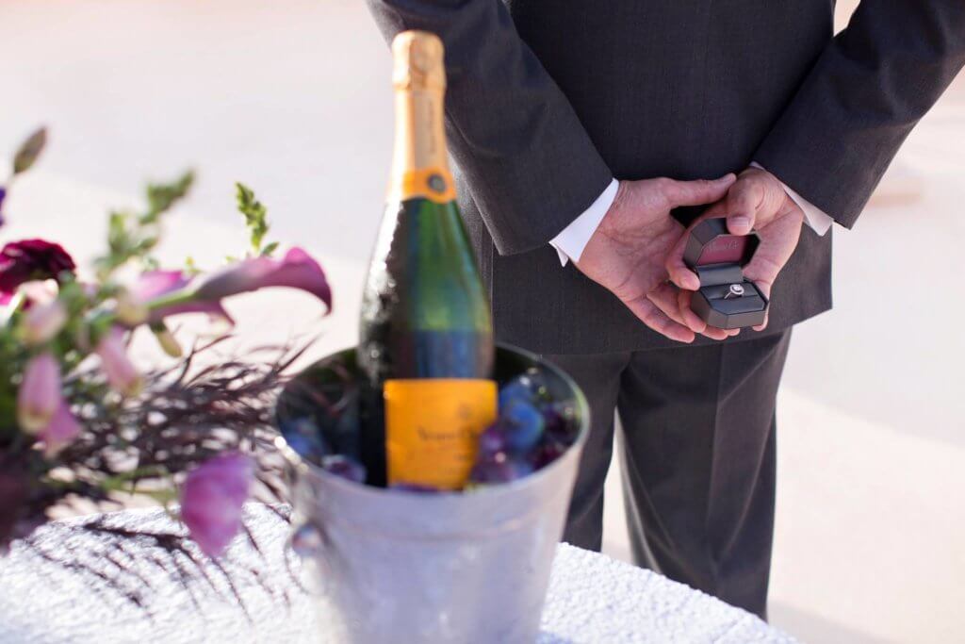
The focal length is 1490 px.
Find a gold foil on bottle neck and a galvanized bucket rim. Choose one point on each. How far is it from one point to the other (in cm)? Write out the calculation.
Gold foil on bottle neck: at (417, 62), depth ~ 101.0 cm
Galvanized bucket rim: at (442, 495), depth ~ 92.8 cm
Offset in the image plane ~ 28.5 cm
Depth offset = 101.0 - 92.8 = 8.2 cm
Straight-line distance = sqrt(offset in the image plane**2 + depth offset**2) = sqrt(28.5**2 + 8.2**2) = 29.7 cm
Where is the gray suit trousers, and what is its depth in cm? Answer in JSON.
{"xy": [687, 459], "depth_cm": 180.1}
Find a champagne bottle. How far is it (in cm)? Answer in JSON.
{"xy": [424, 301], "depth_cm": 106.7}
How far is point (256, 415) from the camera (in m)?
1.005
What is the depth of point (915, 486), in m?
2.474
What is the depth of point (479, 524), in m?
0.939
